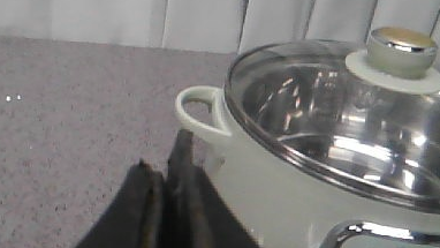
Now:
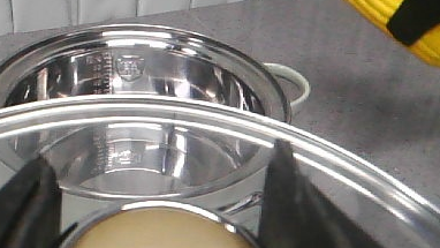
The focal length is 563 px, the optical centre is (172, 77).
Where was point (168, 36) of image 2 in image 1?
hidden
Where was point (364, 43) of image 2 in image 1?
out of view
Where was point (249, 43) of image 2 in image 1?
out of view
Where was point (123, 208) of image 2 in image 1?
moved
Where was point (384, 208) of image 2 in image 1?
out of view
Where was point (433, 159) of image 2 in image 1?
out of view
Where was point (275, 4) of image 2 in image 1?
out of view
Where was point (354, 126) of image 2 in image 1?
out of view
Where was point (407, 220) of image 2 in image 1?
out of view
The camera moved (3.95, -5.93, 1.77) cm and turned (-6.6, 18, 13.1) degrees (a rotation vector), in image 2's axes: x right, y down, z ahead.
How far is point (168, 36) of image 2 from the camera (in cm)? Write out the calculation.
In image 1: hidden, so can't triangulate
Depth by eye ≈ 51.4 cm
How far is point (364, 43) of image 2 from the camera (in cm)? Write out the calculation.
In image 1: out of view, so can't triangulate
Depth by eye ≈ 83.6 cm
